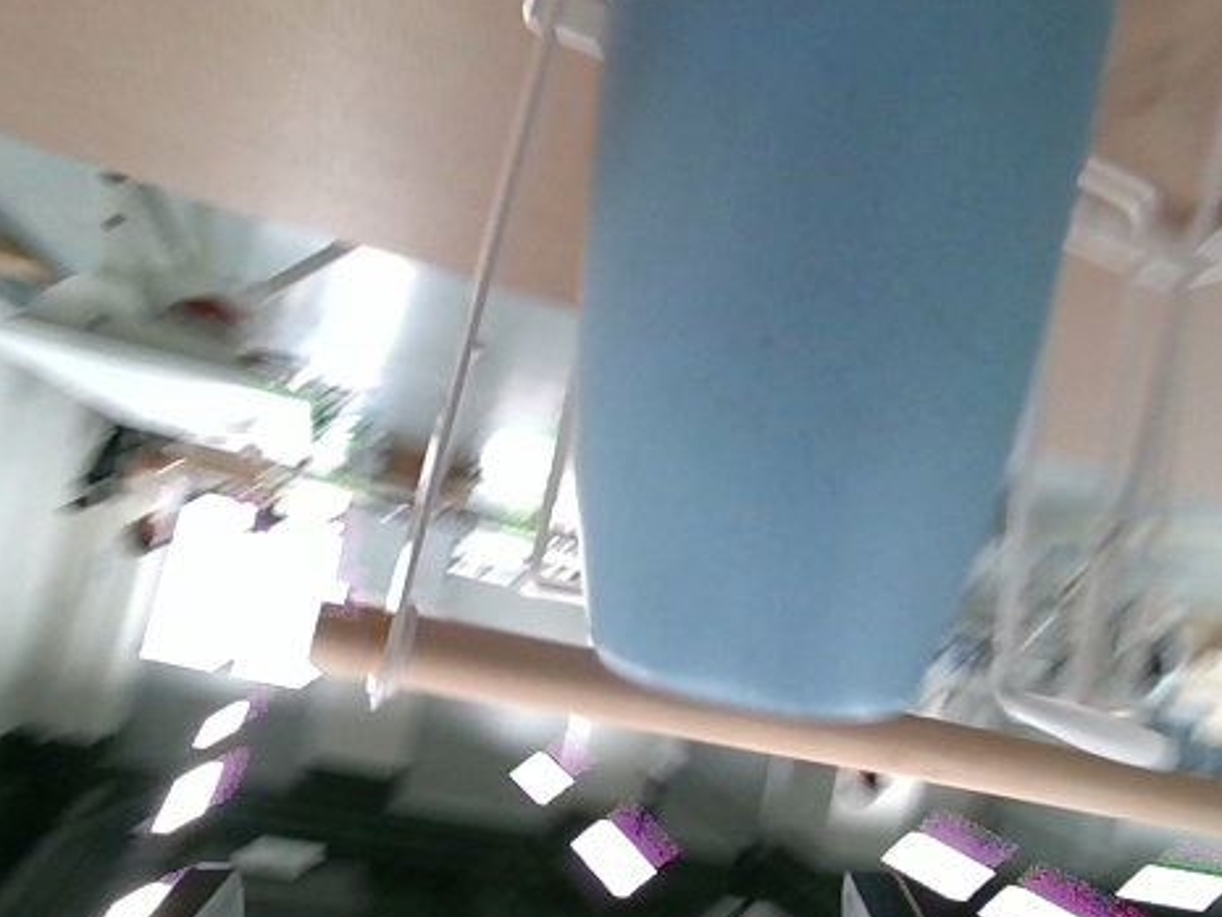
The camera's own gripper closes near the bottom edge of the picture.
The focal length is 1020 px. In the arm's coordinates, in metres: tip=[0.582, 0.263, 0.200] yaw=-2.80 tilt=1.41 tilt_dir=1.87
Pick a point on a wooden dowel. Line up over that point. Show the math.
Wooden dowel: pixel (553, 671)
Where the gripper would land: (604, 652)
Error right in the picture ≈ -0.008 m
Error up in the picture ≈ -0.019 m
Picture right, in the arm's axes = (cos(yaw), sin(yaw)) = (cos(-2.80), sin(-2.80)) = (-0.942, -0.335)
Picture up, in the arm's axes = (-sin(yaw), cos(yaw)) = (0.335, -0.942)
Move = error right · picture right + error up · picture up = -0.008 · (-0.942, -0.335) + (-0.019) · (0.335, -0.942) = (0.001, 0.021) m
Goal = tip + move = (0.582, 0.263) + (0.001, 0.021) = (0.583, 0.284) m
Length of the move = √(0.001² + 0.021²) = 0.021 m
Lined up already (within 0.02 m)? 0.021 ≥ 0.02, so no
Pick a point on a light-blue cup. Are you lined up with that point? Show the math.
Light-blue cup: pixel (831, 308)
Where the gripper would land: (604, 652)
Error right in the picture ≈ 0.019 m
Error up in the picture ≈ 0.038 m
Picture right, in the arm's axes = (cos(yaw), sin(yaw)) = (cos(-2.80), sin(-2.80)) = (-0.942, -0.335)
Picture up, in the arm's axes = (-sin(yaw), cos(yaw)) = (0.335, -0.942)
Move = error right · picture right + error up · picture up = 0.019 · (-0.942, -0.335) + 0.038 · (0.335, -0.942) = (-0.005, -0.042) m
Goal = tip + move = (0.582, 0.263) + (-0.005, -0.042) = (0.577, 0.221) m
Length of the move = √((-0.005)² + (-0.042)²) = 0.042 m
Lined up (within 0.02 m)? 0.042 ≥ 0.02, so no
